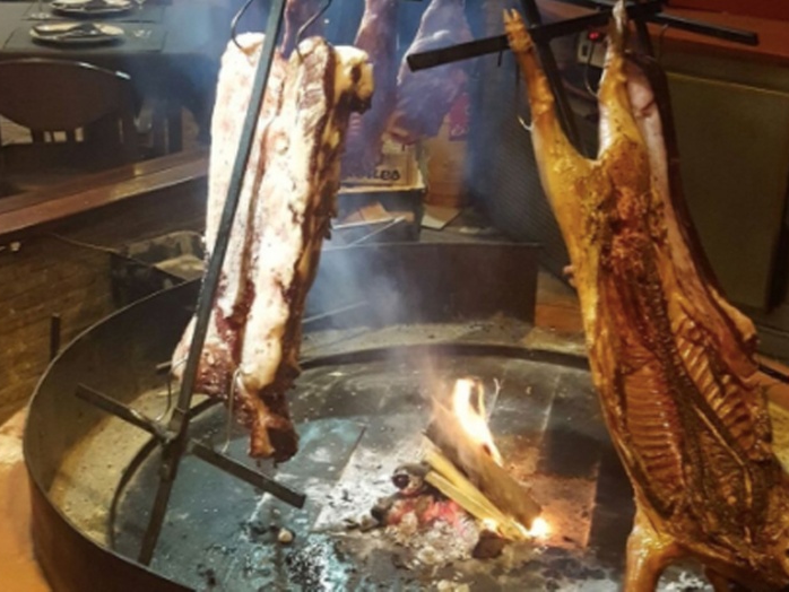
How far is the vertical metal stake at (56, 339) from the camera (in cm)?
318.8
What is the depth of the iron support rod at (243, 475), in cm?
245.5
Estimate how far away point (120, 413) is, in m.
2.611
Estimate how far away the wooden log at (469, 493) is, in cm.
294.5
